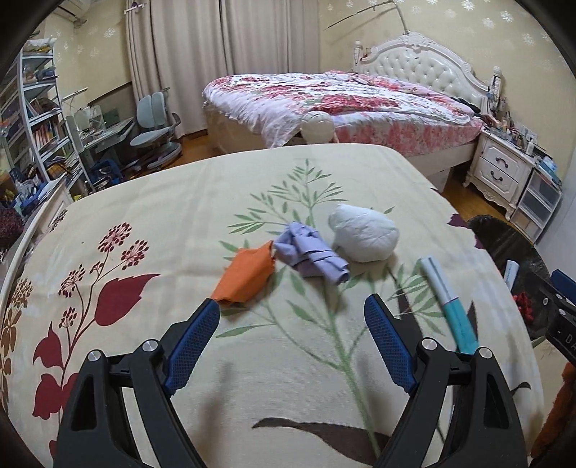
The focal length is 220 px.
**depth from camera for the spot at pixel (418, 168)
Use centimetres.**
94.1 centimetres.

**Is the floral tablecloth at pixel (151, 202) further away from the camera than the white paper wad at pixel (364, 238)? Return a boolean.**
True

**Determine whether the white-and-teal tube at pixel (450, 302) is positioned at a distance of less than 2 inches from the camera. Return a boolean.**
False

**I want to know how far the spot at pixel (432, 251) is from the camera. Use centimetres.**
18.3 centimetres.

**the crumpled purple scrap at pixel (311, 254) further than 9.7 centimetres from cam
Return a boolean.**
True

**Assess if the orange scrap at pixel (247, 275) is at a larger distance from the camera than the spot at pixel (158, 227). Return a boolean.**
False

